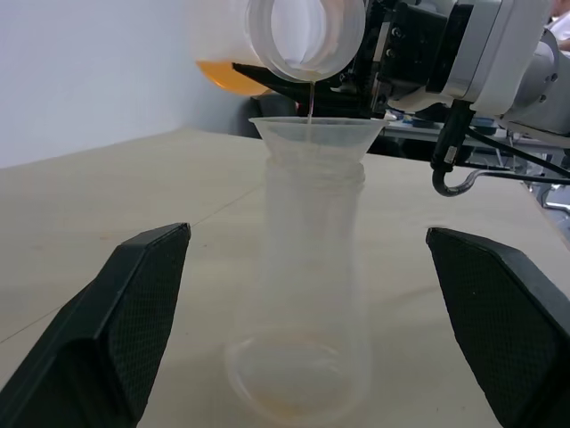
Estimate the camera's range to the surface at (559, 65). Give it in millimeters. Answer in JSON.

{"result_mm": 205}

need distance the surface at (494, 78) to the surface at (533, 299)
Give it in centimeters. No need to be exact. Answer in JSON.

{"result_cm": 13}

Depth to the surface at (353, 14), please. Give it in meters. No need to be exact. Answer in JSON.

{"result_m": 0.15}

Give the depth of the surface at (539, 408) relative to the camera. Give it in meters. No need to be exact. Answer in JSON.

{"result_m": 0.06}

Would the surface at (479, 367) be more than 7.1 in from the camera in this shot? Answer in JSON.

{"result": false}

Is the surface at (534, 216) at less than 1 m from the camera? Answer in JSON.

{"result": true}

